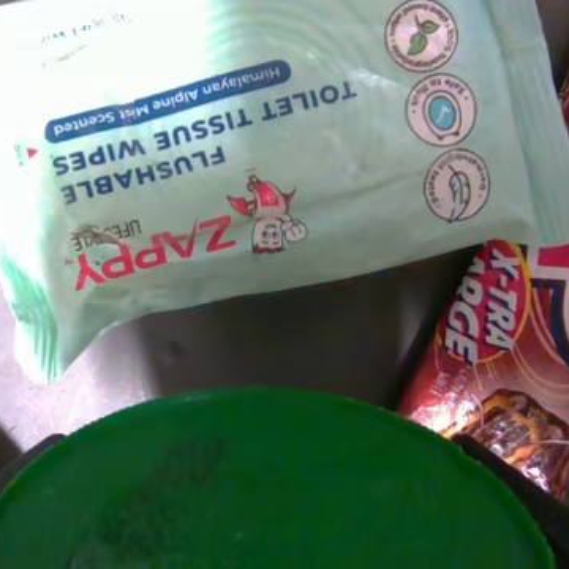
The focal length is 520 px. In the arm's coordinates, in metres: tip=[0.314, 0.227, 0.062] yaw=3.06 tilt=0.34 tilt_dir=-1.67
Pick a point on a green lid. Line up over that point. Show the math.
Green lid: at (263, 479)
Spot straight below the gripper: (242, 392)
Gap right in the picture: about 0.002 m
Gap up in the picture: about 0.013 m, ignoring height (the point only appears below the landing spot because of the viewpoint)
Picture right, in the arm's axes = (cos(yaw), sin(yaw)) = (cos(3.06), sin(3.06)) = (-0.997, 0.082)
Picture up, in the arm's axes = (-sin(yaw), cos(yaw)) = (-0.082, -0.997)
Move = gap right * picture right + gap up * picture up = 0.002 * (-0.997, 0.082) + 0.013 * (-0.082, -0.997) = (-0.003, -0.013) m
Target = tip + move = (0.314, 0.227) + (-0.003, -0.013) = (0.311, 0.214) m
Length of the move = sqrt((-0.003)^2 + (-0.013)^2) = 0.013 m
Lined up already (within 0.02 m)? 0.013 < 0.02, so yes
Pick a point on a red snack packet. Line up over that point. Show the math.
Red snack packet: at (553, 313)
Spot straight below the gripper: (242, 392)
Gap right in the picture: about 0.069 m
Gap up in the picture: about 0.026 m
Picture right, in the arm's axes = (cos(yaw), sin(yaw)) = (cos(3.06), sin(3.06)) = (-0.997, 0.082)
Picture up, in the arm's axes = (-sin(yaw), cos(yaw)) = (-0.082, -0.997)
Move = gap right * picture right + gap up * picture up = 0.069 * (-0.997, 0.082) + 0.026 * (-0.082, -0.997) = (-0.071, -0.020) m
Target = tip + move = (0.314, 0.227) + (-0.071, -0.020) = (0.243, 0.207) m
Length of the move = sqrt((-0.071)^2 + (-0.020)^2) = 0.074 m
Lined up already (within 0.02 m)? 0.074 >= 0.02, so no
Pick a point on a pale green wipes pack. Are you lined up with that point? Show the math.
Pale green wipes pack: at (223, 149)
Spot straight below the gripper: (242, 392)
Gap right in the picture: about -0.005 m
Gap up in the picture: about 0.059 m
Picture right, in the arm's axes = (cos(yaw), sin(yaw)) = (cos(3.06), sin(3.06)) = (-0.997, 0.082)
Picture up, in the arm's axes = (-sin(yaw), cos(yaw)) = (-0.082, -0.997)
Move = gap right * picture right + gap up * picture up = -0.005 * (-0.997, 0.082) + 0.059 * (-0.082, -0.997) = (0.000, -0.059) m
Target = tip + move = (0.314, 0.227) + (0.000, -0.059) = (0.314, 0.168) m
Length of the move = sqrt(0.000^2 + (-0.059)^2) = 0.059 m
Lined up (within 0.02 m)? 0.059 >= 0.02, so no
